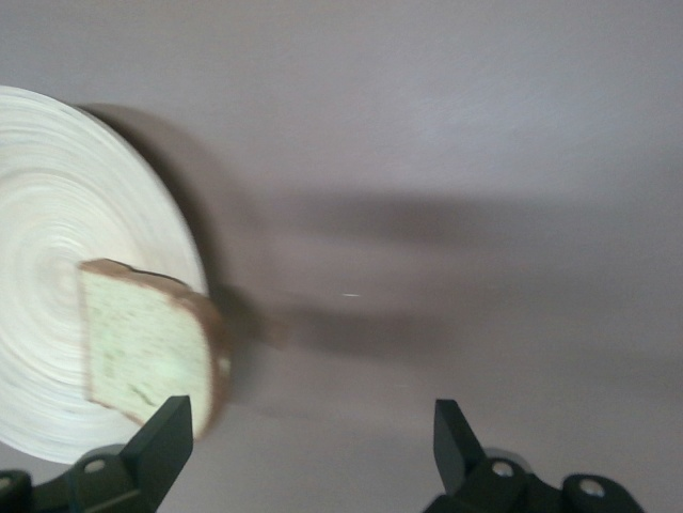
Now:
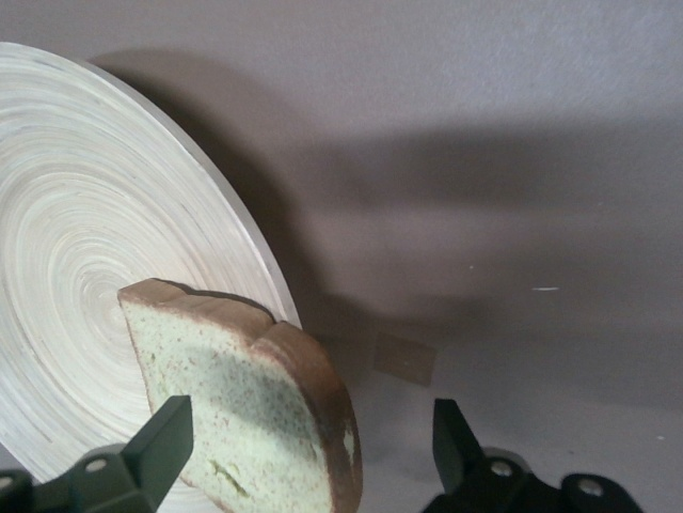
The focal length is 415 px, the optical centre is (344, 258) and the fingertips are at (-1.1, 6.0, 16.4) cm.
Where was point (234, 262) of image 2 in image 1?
[171, 254]
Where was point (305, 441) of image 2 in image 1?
[199, 361]
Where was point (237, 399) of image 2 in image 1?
[158, 337]
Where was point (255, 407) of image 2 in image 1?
[170, 342]
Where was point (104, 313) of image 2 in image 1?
[55, 279]
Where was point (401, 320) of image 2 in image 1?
[270, 305]
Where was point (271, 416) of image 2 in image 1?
[180, 347]
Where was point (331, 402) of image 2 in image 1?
[217, 340]
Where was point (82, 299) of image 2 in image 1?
[39, 267]
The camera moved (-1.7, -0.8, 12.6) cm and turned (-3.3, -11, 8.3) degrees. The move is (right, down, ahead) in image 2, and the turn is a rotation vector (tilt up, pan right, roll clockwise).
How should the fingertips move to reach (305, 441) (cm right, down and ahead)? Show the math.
In image 1: (199, 361)
Lens distortion: small
With the camera's turn undone = (199, 361) rotated by (3.3, 11, -8.3) degrees = (298, 345)
Parallax in y = 345 - 441 = -96 px
Pixels from centre = 345 - 258 = 87 px
Depth = (focal length · move down - pixels from centre · move ahead) / parallax = (415 · (-0.8) - 87 · 12.6) / (-96) = (-332 - 1096.2) / (-96) = -1428.2 / (-96) = 14.9 cm
Right of the camera = (x - centre x) · depth / focal length = (305 - 344) · 14.9 / 415 = -1.4 cm
Down from the camera = (y - centre y) · depth / focal length = (441 - 258) · 14.9 / 415 = 6.6 cm
From the fingertips = (right, down, depth) - fingertips = (-1.4, 6.6, 14.9) - (-1.1, 6.0, 16.4) = (-0.3, 0.6, -1.5) cm
Between the fingers? yes
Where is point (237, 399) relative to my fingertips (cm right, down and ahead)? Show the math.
In image 1: (158, 337)
Lens distortion: small
With the camera's turn undone = (158, 337) rotated by (3.3, 11, -8.3) degrees = (259, 327)
Parallax in y = 327 - 399 = -72 px
Pixels from centre = 327 - 258 = 69 px
Depth = (focal length · move down - pixels from centre · move ahead) / parallax = (415 · (-0.8) - 69 · 12.6) / (-72) = (-332 - 869.4) / (-72) = -1201.4 / (-72) = 16.7 cm
Right of the camera = (x - centre x) · depth / focal length = (237 - 344) · 16.7 / 415 = -4.3 cm
Down from the camera = (y - centre y) · depth / focal length = (399 - 258) · 16.7 / 415 = 5.7 cm
From the fingertips = (right, down, depth) - fingertips = (-4.3, 5.7, 16.7) - (-1.1, 6.0, 16.4) = (-3.2, -0.3, 0.3) cm
Between the fingers? maybe
